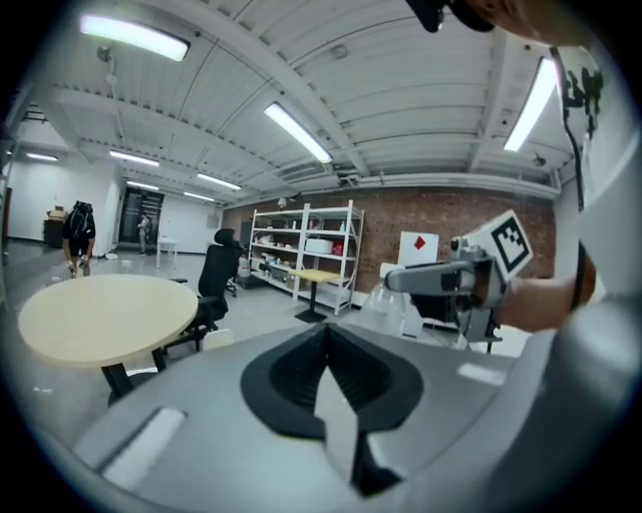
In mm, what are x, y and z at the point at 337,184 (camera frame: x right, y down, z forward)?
(338, -1429, 3051)

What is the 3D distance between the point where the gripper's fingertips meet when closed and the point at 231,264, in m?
1.353

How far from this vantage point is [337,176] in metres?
2.722

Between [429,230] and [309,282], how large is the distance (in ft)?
8.687

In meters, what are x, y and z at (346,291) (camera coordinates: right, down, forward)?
(0.491, 0.775, 2.901)

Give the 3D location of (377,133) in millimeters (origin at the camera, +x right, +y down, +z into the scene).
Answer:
(803, -1699, 1772)

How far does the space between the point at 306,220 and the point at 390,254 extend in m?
1.696

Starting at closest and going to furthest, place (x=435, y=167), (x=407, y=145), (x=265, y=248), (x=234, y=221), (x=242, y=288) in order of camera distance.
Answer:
(x=407, y=145) → (x=435, y=167) → (x=242, y=288) → (x=265, y=248) → (x=234, y=221)

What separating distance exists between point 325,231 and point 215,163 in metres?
3.187

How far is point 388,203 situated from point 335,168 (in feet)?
4.196

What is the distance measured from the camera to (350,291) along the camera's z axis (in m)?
2.871

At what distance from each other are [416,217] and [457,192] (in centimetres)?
88.3

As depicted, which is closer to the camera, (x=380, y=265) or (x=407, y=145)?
(x=407, y=145)

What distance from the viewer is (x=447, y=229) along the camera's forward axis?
206.7 centimetres

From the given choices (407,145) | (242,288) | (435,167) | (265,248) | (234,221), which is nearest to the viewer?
(407,145)

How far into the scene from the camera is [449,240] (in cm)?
204.4

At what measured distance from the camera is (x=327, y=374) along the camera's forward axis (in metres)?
1.194

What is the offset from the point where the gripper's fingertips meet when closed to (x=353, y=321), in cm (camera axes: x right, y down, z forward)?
(49.9, 104.9, 213.6)

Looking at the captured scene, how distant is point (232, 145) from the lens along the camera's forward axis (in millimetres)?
2203

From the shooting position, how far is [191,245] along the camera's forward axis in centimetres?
477.7

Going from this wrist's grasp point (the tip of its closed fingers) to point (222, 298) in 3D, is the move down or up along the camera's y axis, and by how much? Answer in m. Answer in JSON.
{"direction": "down", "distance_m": 0.350}

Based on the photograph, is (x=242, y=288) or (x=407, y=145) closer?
(x=407, y=145)

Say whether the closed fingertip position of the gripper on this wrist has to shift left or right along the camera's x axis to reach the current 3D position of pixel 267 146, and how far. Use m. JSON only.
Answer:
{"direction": "left", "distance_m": 0.998}

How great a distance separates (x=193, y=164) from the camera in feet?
9.299

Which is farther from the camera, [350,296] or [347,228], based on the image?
[350,296]

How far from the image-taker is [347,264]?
9.777ft

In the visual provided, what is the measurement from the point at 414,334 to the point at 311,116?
10.818 ft
